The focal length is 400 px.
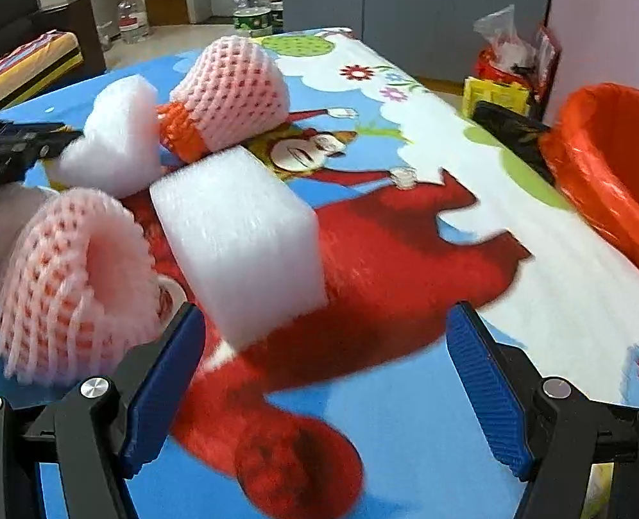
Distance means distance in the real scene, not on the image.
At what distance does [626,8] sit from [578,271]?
0.792 m

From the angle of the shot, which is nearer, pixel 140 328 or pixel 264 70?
pixel 140 328

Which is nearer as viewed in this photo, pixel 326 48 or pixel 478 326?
pixel 478 326

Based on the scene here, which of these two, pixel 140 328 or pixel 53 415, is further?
pixel 140 328

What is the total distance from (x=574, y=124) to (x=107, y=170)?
1.057 feet

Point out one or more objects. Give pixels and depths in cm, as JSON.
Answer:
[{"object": "foam blocks", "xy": [239, 240], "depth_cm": 14.0}]

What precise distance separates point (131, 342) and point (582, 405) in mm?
150

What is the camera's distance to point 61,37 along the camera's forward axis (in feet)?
5.194

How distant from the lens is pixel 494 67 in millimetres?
1248

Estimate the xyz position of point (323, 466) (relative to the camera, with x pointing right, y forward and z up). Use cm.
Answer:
(0.1, 14.0, -8.2)

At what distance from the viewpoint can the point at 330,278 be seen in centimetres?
20.3

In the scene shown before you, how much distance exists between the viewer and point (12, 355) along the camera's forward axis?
0.124 metres

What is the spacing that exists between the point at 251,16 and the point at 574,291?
2426 mm

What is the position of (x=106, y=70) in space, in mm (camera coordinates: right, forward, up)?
(-1421, 2111, 1193)

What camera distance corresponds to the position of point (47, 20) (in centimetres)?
166.1

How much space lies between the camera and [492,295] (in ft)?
0.623

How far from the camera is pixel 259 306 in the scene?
0.160 m

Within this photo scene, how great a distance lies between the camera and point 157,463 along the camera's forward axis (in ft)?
0.456
